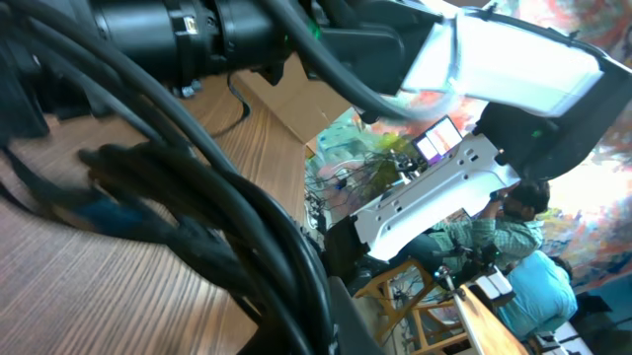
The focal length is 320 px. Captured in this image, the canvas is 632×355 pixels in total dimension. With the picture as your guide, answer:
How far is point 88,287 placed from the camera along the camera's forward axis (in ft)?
0.925

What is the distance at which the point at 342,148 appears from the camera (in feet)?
8.312

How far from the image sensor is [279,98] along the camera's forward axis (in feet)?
2.900

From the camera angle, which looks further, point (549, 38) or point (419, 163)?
point (419, 163)

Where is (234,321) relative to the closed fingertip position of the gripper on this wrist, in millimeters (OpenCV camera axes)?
(-99, 142, 293)

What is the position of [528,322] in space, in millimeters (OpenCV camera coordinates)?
(1284, 875, 1914)

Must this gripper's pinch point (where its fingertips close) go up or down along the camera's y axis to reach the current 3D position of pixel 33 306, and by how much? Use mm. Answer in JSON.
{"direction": "down", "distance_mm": 65}

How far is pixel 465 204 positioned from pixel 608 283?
4033mm

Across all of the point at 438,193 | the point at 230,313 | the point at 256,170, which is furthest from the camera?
the point at 256,170

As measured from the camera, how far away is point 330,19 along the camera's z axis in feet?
0.597

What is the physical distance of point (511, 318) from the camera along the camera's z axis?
1.958m

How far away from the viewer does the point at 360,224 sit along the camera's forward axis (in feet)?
1.404

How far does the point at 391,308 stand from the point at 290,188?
5.818ft

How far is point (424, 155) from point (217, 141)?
1.911 m

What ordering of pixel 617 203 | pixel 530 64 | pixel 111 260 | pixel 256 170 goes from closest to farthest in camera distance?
pixel 530 64, pixel 111 260, pixel 256 170, pixel 617 203

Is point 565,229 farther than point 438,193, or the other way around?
point 565,229

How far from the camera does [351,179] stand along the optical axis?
2671 mm

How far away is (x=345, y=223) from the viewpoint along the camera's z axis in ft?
1.468

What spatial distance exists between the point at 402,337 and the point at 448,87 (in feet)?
8.119

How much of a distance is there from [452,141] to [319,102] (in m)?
1.562

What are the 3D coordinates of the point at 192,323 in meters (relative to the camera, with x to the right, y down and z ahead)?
(-0.134, 0.157, 0.343)

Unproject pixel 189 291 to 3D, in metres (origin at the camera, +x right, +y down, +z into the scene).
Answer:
(-0.145, 0.129, 0.363)

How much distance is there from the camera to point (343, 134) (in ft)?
8.078

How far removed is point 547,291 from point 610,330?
4.799ft

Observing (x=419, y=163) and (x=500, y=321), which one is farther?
(x=419, y=163)

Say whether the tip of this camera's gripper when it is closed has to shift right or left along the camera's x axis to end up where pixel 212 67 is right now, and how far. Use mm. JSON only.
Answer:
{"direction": "left", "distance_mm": 55}

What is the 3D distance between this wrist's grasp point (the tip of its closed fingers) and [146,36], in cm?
13.4
